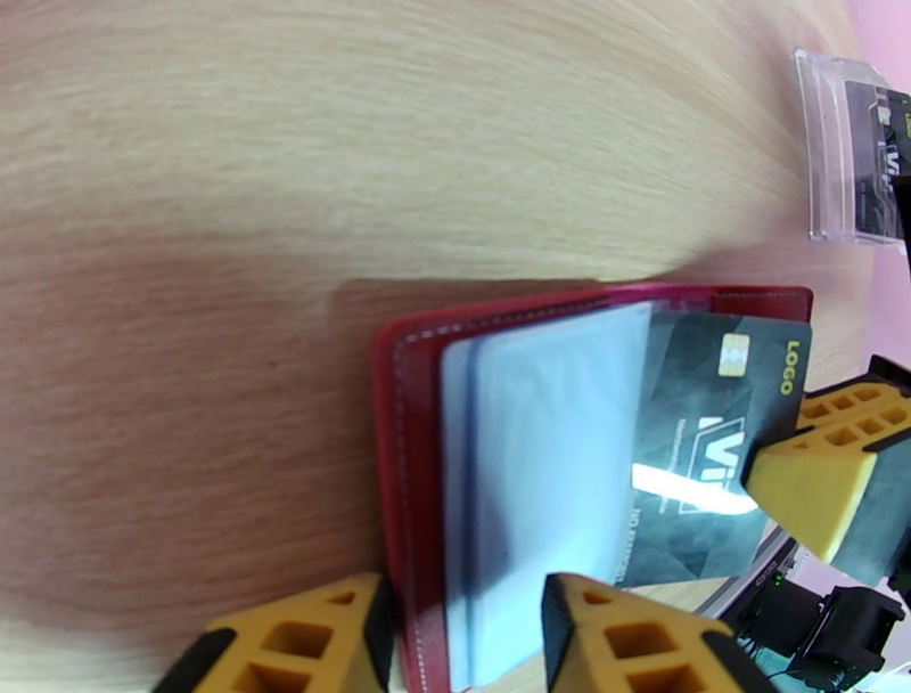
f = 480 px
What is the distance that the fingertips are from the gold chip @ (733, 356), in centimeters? 8.7 centimeters
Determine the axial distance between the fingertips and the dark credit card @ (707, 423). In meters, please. 0.035 meters
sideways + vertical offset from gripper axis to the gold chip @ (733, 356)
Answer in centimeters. 6.9 centimeters right; 3.4 centimeters up
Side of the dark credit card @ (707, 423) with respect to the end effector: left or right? right
